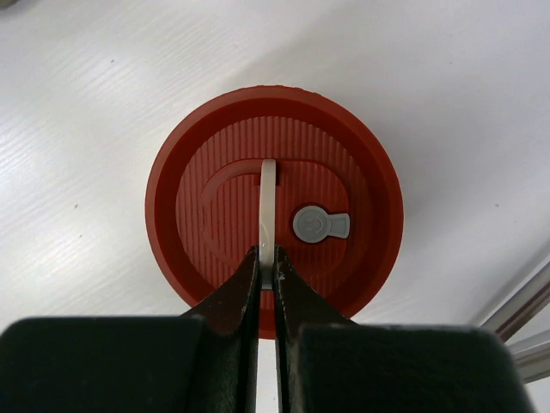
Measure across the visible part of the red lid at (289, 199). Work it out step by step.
Real size: about 11.1 cm
Edge pixels: (147, 190), (401, 207)
Size in pixels = sqrt((401 - 147)^2 + (207 - 190)^2) = 255 px
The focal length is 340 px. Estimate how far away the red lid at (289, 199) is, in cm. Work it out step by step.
Depth = focal length * real size / size in pixels = 340 * 11.1 / 255 = 14.8 cm
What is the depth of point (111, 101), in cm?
21.1
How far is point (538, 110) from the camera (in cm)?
17.9
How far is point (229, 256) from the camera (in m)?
0.154
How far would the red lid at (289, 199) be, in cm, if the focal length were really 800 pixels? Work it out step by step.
Depth = focal length * real size / size in pixels = 800 * 11.1 / 255 = 34.8 cm
